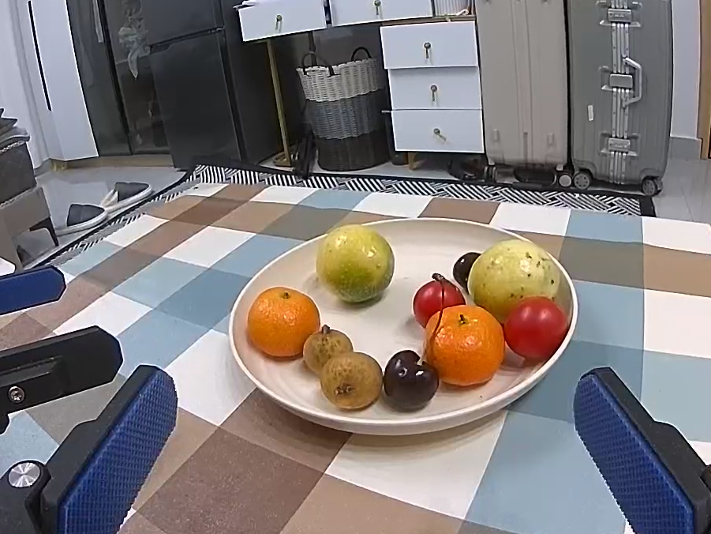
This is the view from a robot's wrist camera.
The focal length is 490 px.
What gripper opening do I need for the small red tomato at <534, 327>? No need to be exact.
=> around 3 centimetres
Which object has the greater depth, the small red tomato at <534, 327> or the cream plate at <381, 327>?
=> the cream plate
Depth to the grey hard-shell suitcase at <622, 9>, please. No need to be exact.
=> around 121 centimetres
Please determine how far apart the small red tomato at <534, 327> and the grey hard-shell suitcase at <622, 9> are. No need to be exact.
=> around 140 centimetres
